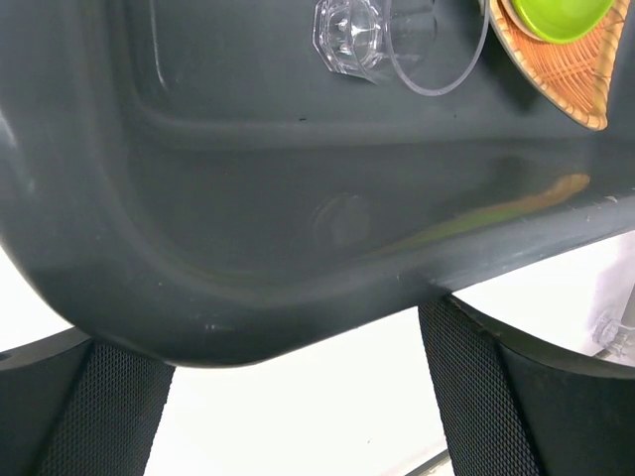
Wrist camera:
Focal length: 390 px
the woven plate at (571, 73) distance (gripper tips): 27.6 centimeters
the green plate at (557, 20) distance (gripper tips): 27.0 centimeters
